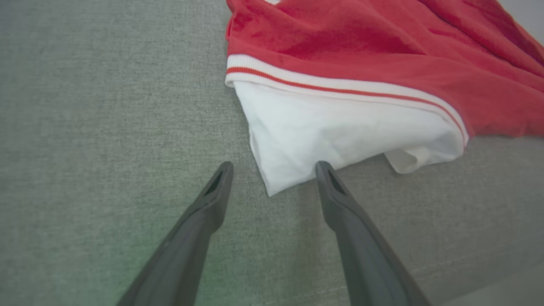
**Question:** depth from camera for point (106, 247)
Spell it out.
**Answer:** Nine centimetres

**Question:** depth from camera for point (236, 99)
Spell it out.
**Answer:** Twelve centimetres

**Question:** depth from camera for point (230, 210)
Spell it out.
**Answer:** Ten centimetres

**Question:** depth from camera for point (88, 12)
Spell it out.
**Answer:** Thirteen centimetres

**Question:** depth from camera for point (415, 225)
Spell it out.
**Answer:** Twelve centimetres

**Question:** depth from camera for point (449, 36)
Spell it out.
**Answer:** Nineteen centimetres

